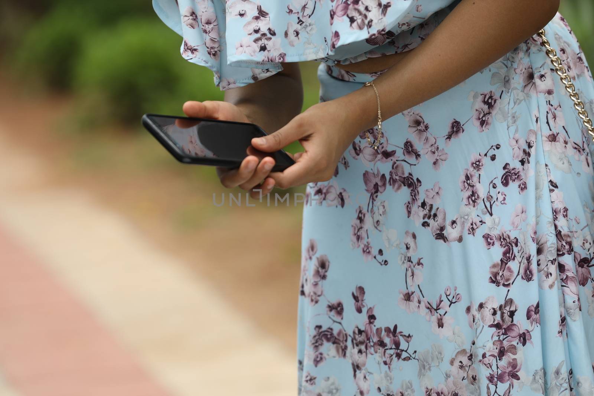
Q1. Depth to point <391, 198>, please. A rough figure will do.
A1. 113 centimeters

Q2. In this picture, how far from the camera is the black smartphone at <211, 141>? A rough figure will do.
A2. 100 centimeters

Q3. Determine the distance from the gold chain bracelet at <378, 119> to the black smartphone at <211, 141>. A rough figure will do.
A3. 17 centimeters

